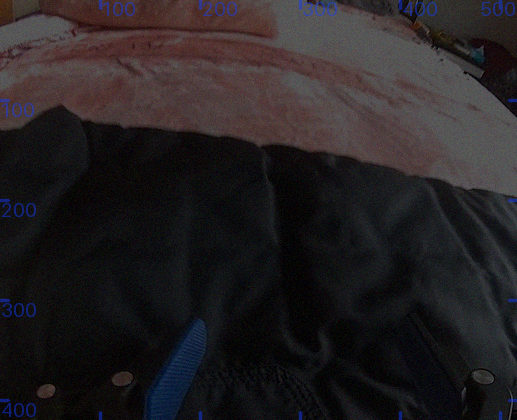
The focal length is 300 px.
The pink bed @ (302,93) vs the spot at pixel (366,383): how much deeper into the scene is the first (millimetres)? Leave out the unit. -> 249
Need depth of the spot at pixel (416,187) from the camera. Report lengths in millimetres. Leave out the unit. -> 218
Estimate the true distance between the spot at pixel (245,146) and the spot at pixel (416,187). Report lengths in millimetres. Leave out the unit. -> 141
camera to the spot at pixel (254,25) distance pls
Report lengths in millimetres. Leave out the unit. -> 531
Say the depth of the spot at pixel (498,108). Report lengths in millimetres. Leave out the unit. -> 662
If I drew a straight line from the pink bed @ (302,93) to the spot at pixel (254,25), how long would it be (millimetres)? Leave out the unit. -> 285
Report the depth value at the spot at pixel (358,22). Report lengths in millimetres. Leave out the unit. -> 1024
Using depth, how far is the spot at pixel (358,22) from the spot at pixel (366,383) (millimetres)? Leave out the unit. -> 1317
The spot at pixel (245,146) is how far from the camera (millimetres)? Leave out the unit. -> 214
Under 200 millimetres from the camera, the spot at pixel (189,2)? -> No.
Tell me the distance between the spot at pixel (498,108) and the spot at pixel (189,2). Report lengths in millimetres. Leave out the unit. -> 906
